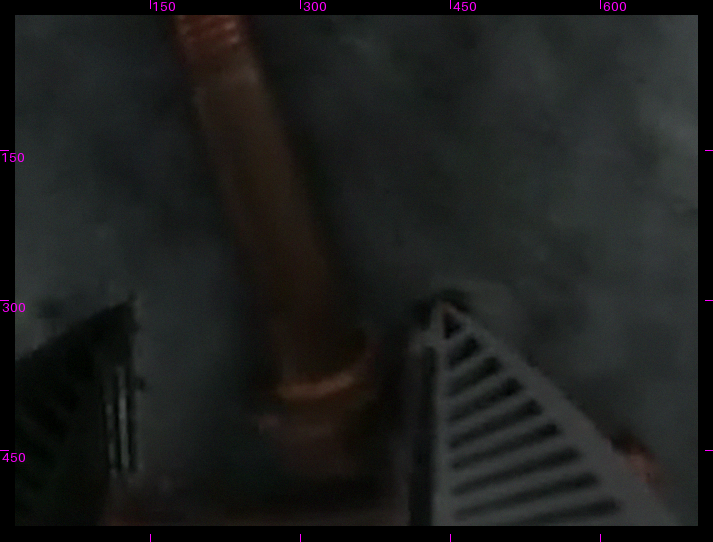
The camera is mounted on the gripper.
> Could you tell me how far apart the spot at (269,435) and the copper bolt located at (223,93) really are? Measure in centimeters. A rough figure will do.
approximately 5 centimeters
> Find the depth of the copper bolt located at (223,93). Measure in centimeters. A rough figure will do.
approximately 14 centimeters
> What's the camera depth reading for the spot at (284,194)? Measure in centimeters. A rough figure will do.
approximately 14 centimeters
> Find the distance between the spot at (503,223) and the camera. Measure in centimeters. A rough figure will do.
approximately 15 centimeters
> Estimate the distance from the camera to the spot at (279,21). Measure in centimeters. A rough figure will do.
approximately 14 centimeters
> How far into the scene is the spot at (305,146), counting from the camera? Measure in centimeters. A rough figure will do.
approximately 15 centimeters
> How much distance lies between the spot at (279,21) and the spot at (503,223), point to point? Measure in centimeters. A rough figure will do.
approximately 4 centimeters
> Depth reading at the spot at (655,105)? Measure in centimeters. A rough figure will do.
approximately 14 centimeters
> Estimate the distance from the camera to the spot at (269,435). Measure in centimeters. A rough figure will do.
approximately 16 centimeters
